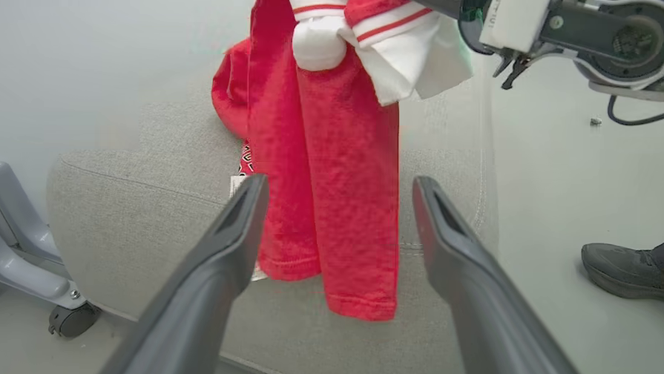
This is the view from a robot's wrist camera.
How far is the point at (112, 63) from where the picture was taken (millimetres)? 752 mm
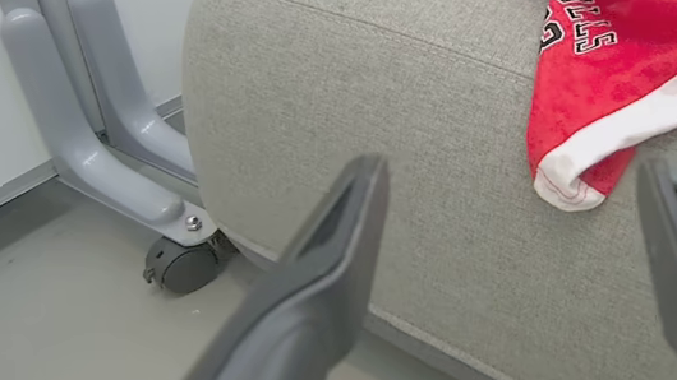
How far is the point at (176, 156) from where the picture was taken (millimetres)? 719 mm
